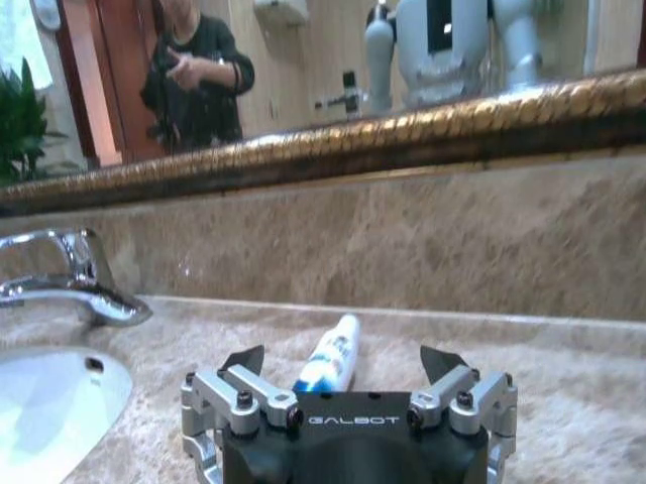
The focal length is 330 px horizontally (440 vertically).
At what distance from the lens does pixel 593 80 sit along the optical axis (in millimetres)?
288

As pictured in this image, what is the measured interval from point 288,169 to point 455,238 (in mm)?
214

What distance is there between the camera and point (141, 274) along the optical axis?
58.2 cm

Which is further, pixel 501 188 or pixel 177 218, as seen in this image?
pixel 177 218

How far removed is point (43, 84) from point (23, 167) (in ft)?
1.274

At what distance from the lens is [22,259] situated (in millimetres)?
457

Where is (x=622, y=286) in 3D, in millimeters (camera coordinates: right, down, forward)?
(286, 27, 314)

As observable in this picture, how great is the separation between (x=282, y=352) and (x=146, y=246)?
33.5cm

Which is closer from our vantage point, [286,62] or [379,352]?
[379,352]

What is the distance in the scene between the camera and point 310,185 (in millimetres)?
423

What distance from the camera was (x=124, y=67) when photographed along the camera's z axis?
2.072 metres

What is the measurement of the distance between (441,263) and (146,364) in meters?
0.362

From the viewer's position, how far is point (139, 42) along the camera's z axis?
1976 millimetres

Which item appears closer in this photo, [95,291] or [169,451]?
[169,451]

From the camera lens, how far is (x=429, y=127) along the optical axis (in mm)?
343

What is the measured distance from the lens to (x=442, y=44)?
3.308 feet

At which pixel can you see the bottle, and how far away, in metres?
(331, 355), 0.277 metres

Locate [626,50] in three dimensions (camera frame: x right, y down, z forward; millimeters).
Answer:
(1128, -560, 1229)
